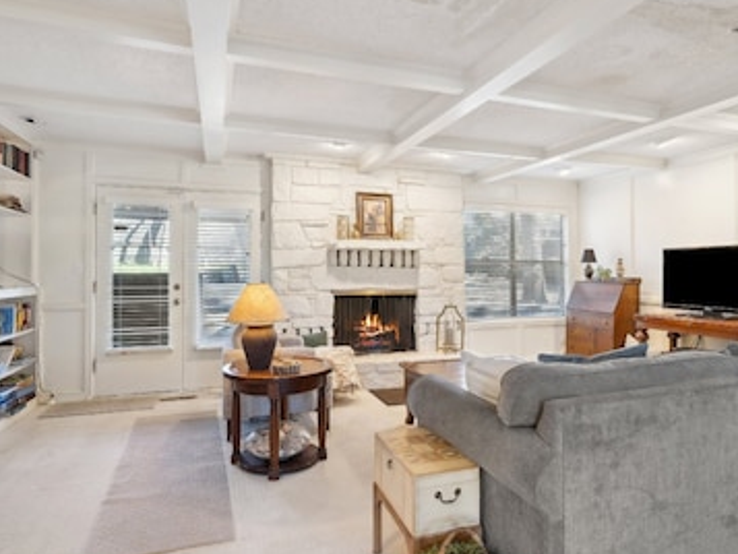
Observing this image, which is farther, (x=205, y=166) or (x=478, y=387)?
(x=205, y=166)

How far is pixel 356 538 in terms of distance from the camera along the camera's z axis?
233 cm

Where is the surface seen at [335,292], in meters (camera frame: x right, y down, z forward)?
(-0.34, 0.15, 5.53)

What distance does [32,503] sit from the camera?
2.78 meters

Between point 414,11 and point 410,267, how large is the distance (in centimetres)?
370

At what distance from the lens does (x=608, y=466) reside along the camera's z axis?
151cm

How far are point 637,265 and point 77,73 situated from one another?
5.80 m

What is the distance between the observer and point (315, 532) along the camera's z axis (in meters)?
2.39

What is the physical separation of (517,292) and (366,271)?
2200mm

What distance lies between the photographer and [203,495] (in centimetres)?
281

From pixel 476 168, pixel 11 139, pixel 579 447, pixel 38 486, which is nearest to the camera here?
pixel 579 447

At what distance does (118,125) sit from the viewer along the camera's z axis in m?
4.25

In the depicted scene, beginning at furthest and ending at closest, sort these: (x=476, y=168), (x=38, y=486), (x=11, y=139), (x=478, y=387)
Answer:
(x=476, y=168) → (x=11, y=139) → (x=38, y=486) → (x=478, y=387)

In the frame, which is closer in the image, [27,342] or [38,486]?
[38,486]

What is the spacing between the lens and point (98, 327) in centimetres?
495

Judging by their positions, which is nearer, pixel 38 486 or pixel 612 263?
pixel 38 486

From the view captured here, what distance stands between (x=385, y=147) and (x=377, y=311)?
78.3 inches

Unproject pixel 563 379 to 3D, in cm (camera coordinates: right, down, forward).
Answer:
(63, 32, 158)

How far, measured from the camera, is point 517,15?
7.51 ft

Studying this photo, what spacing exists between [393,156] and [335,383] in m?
2.15

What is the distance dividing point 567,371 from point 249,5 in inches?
82.2

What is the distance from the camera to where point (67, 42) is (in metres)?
2.78

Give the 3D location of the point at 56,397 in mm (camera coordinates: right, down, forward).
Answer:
(-2875, 1109, 4862)
